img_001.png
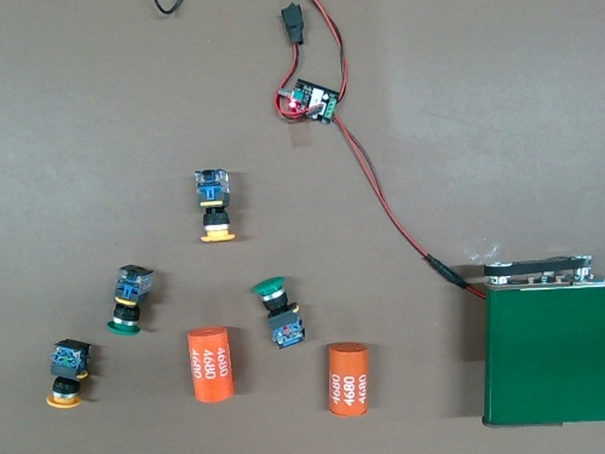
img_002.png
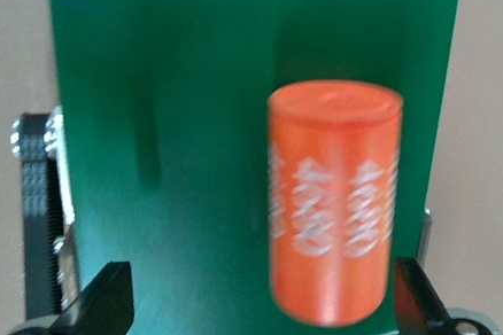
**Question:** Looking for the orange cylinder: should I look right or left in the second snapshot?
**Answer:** right

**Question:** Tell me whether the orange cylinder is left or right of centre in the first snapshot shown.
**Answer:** left

